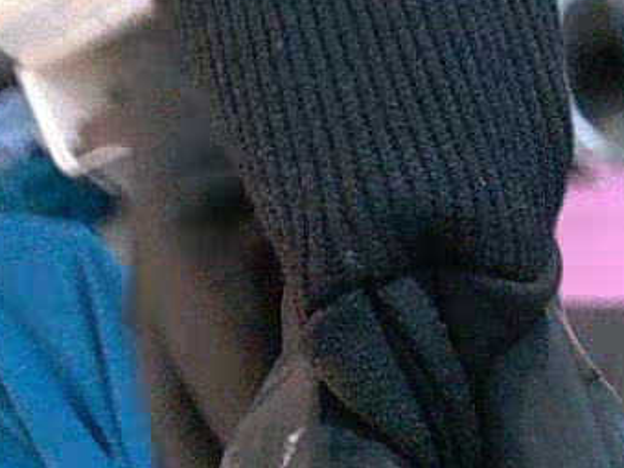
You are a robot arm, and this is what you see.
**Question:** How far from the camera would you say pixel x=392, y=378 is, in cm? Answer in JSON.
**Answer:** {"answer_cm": 6.2}

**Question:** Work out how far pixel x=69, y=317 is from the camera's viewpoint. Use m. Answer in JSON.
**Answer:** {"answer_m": 0.852}

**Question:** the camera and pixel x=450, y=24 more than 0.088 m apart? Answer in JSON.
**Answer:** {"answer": false}

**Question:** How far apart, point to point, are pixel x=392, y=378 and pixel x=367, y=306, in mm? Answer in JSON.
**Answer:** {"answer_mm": 6}

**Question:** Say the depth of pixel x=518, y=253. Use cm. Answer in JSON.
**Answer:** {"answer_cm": 6.6}

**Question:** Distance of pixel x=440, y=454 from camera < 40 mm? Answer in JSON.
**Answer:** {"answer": false}

